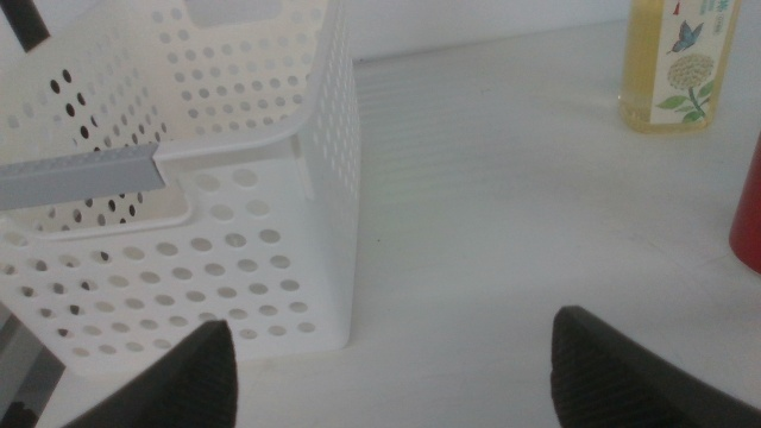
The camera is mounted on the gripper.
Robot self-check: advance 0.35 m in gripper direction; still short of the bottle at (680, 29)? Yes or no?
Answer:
no
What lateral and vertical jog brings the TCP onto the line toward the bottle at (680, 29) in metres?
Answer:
Shift 0.191 m right and 0.059 m up.
